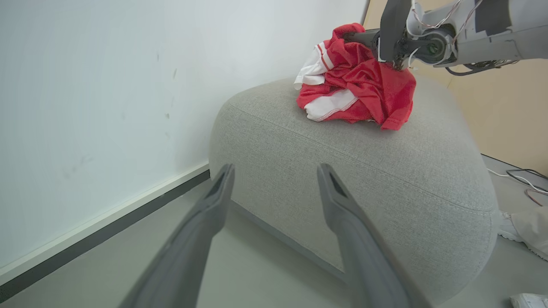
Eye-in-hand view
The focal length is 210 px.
- How far apart are the plain white wall at pixel <86, 86> and the seat at pixel <407, 162> in real space, point to point? Tell me briefly.
- Roughly 53.4 cm in a straight line.
- closer one? the seat at pixel <407, 162> / the spot at pixel <490, 267>
Tell me briefly.
- The seat at pixel <407, 162>, it seems.
- If I'm looking through this camera, how far away is the spot at pixel <278, 12>? Tell me briefly.
- 62.9 cm.
- Based on this photo, what's the distance between the spot at pixel <335, 161> and the clothing at pixel <363, 86>? Tell me briefly.
- 13.3 cm
- Check whether the spot at pixel <162, 144> lies at a greater depth than the spot at pixel <335, 161>. Yes or no?
- Yes
- Going by depth from the camera, is the spot at pixel <293, 185> the nearer one relative to the spot at pixel <407, 177>? Yes or no?
- No
- The spot at pixel <162, 144> to the spot at pixel <100, 202>, how far? Tell me briefly.
- Straight line: 17.9 cm.
- How far do you reckon the spot at pixel <407, 177> is from the spot at pixel <278, 12>? Answer in a sentence.
- That's roughly 60.8 cm.
